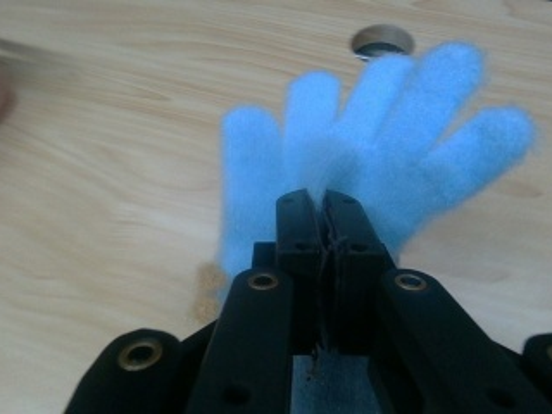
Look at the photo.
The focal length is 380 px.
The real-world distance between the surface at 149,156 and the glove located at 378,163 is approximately 17.8 centimetres.
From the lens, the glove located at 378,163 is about 14.2 centimetres away.
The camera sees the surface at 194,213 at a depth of 23.6 centimetres.
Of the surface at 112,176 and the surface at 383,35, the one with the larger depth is the surface at 383,35.
